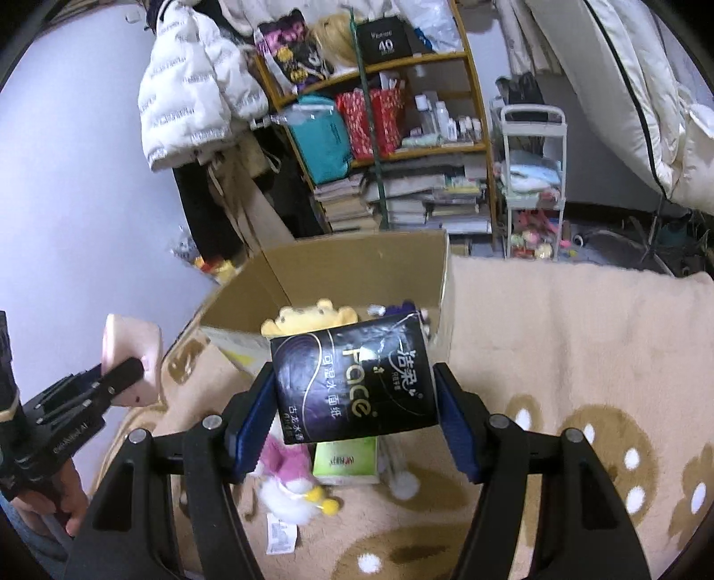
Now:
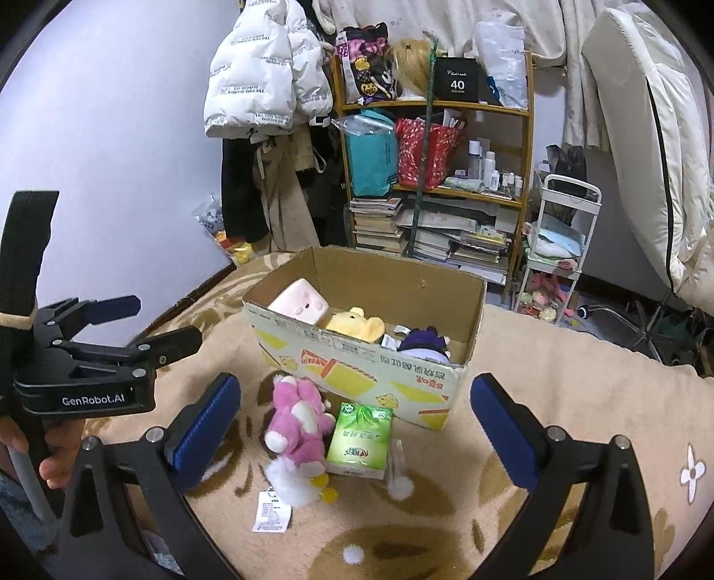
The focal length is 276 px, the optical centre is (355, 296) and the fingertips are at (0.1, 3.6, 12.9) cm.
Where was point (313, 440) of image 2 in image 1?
[294, 456]
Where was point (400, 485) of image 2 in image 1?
[404, 483]
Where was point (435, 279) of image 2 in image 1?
[392, 248]
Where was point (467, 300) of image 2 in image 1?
[431, 261]
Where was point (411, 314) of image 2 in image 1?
[383, 291]
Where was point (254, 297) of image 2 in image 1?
[208, 320]
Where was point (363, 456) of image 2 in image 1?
[349, 464]
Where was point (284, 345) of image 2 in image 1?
[251, 361]
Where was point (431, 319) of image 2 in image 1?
[405, 292]
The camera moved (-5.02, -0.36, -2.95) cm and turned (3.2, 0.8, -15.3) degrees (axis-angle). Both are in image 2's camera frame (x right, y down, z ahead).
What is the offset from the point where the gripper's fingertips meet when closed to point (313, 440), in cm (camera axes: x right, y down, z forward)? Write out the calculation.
Same point in image 1: (294, 456)
Lens distortion: too large to triangulate
Depth by eye ≈ 22.1 cm
Right of the camera ≈ -3.8 cm
Down from the camera ≈ 12.8 cm
From the fingertips = (right, down, depth) − fingertips = (-3.8, 12.8, 22.1) − (0.1, 3.6, 12.9) = (-3.9, 9.2, 9.2) cm
Between the fingers? no
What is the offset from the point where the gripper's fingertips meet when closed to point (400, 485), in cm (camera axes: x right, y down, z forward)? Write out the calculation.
Same point in image 1: (404, 483)
Lens distortion: too large to triangulate
Depth by eye ≈ 22.2 cm
Right of the camera ≈ 4.4 cm
Down from the camera ≈ 18.6 cm
From the fingertips = (right, down, depth) − fingertips = (4.4, 18.6, 22.2) − (0.1, 3.6, 12.9) = (4.3, 15.0, 9.3) cm
Between the fingers? no
